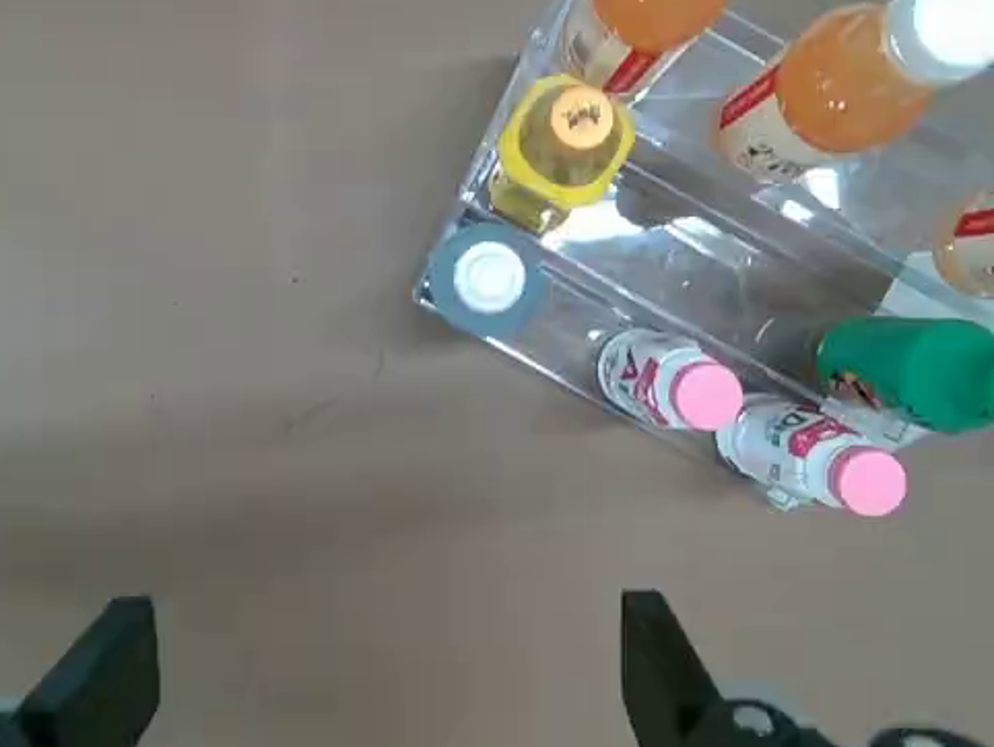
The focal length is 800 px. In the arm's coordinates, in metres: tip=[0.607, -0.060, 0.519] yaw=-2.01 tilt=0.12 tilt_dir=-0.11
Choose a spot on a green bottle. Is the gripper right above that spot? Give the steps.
Green bottle: pixel (943, 372)
Going straight down, the gripper lands at: (455, 383)
Gap right in the picture ≈ 0.269 m
Gap up in the picture ≈ 0.024 m
Picture right, in the arm's axes = (cos(yaw), sin(yaw)) = (cos(-2.01), sin(-2.01)) = (-0.425, -0.905)
Picture up, in the arm's axes = (-sin(yaw), cos(yaw)) = (0.905, -0.425)
Move = gap right × picture right + gap up × picture up = 0.269 × (-0.425, -0.905) + 0.024 × (0.905, -0.425) = (-0.093, -0.254) m
Goal = tip + move = (0.607, -0.060) + (-0.093, -0.254) = (0.514, -0.314) m
Distance to move = √((-0.093)² + (-0.254)²) = 0.270 m
Lined up (within 0.02 m)? 0.270 ≥ 0.02, so no
